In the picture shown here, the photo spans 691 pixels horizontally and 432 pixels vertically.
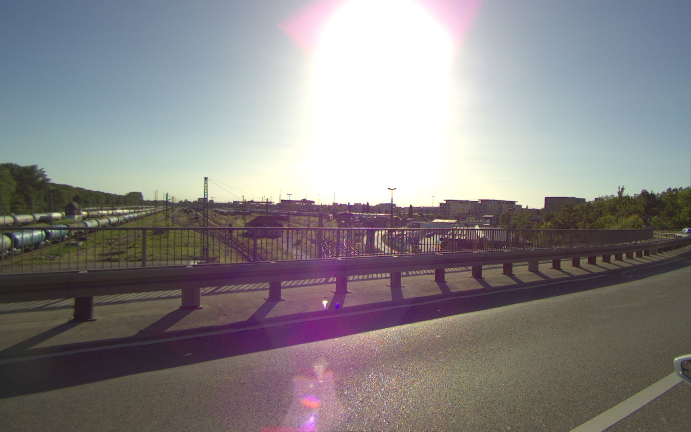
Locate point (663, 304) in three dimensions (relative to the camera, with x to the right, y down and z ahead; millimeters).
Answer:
(5875, 1542, 6603)

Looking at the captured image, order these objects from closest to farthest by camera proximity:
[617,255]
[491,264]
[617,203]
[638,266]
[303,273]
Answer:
[303,273], [491,264], [638,266], [617,255], [617,203]

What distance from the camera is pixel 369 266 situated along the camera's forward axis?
677cm

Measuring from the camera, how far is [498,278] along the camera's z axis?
8.80 meters

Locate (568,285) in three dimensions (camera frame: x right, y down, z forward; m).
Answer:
(5.32, 1.55, 8.56)

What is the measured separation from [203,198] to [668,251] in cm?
5648

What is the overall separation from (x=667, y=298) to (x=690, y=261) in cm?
1076

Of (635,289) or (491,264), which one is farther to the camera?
(491,264)

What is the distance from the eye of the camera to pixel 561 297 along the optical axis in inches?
279

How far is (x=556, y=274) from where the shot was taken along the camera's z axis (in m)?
9.76

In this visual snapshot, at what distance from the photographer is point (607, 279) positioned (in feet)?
31.4

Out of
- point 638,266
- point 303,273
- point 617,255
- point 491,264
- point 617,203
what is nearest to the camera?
point 303,273

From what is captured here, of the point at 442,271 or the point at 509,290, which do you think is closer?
the point at 509,290

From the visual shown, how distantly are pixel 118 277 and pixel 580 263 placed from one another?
13.1 meters

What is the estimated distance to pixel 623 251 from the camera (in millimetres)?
15156

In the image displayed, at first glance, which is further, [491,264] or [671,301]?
[491,264]

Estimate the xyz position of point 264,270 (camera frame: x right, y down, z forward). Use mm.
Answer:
(-1358, 815, 5750)

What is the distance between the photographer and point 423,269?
9242 millimetres

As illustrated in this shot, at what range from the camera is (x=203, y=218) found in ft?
190

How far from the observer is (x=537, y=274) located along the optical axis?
9504 millimetres

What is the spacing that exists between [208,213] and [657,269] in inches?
2241

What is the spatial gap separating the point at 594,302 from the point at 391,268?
379 centimetres

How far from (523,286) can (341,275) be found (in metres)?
4.38
